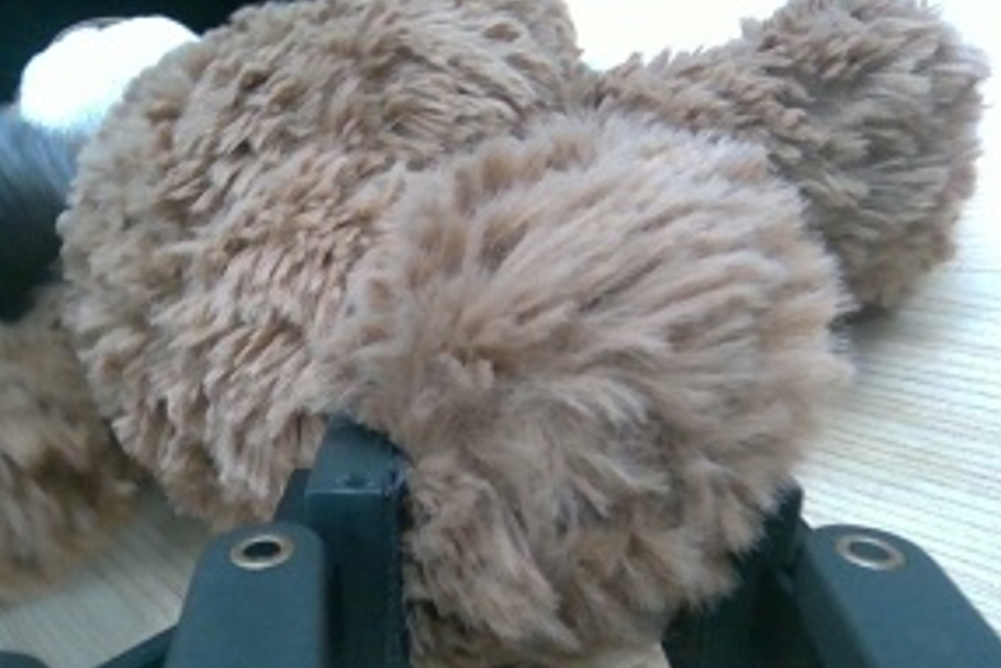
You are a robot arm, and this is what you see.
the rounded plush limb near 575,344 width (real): 4.5 centimeters.
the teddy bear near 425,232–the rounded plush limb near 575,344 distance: 2.1 centimeters.
